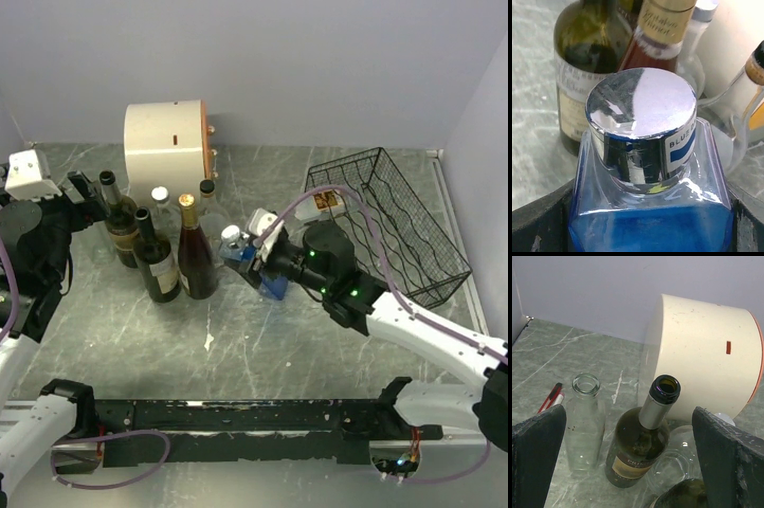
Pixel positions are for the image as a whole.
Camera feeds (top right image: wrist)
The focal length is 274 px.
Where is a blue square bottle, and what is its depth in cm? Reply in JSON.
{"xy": [650, 217], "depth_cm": 9.4}
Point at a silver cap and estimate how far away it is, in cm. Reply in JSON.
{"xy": [641, 104], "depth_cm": 8.2}
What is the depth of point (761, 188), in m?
0.45
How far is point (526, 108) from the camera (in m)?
0.40
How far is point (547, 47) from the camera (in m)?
0.47
